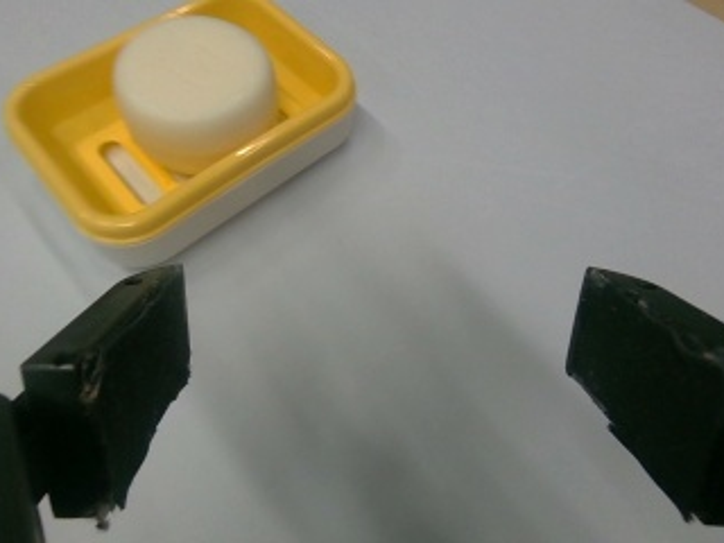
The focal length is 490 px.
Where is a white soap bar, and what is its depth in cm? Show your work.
Location: (195, 87)
Endpoints: (128, 126), (261, 48)
Span in pixels = √((261 - 128)² + (126 - 48)²) = 154 px
Physical span ≈ 6.2 cm
Depth = focal length × physical span / span in pixels = 490 × 6.2 / 154 = 19.7 cm
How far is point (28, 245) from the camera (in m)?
0.208
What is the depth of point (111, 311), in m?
0.074
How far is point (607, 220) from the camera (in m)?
0.231
